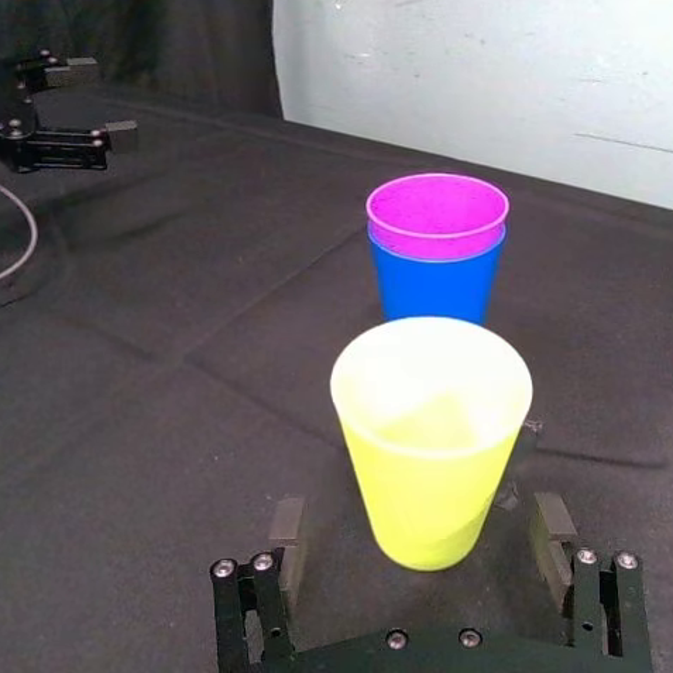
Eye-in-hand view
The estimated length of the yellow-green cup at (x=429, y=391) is 8.5cm.
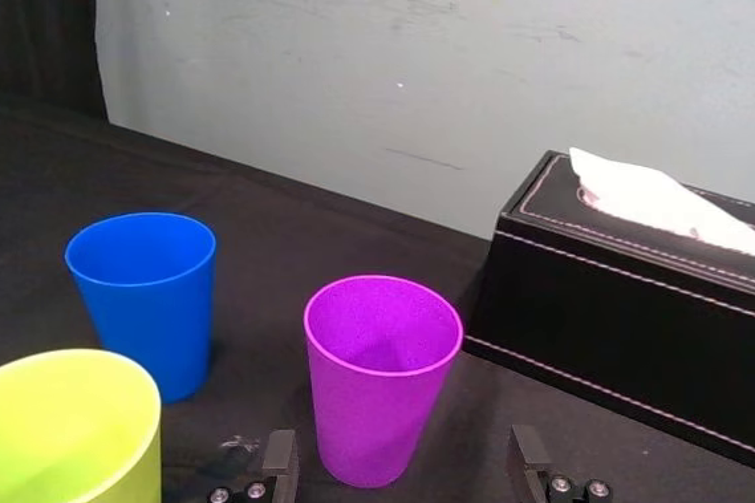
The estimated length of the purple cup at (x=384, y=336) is 9.2cm.
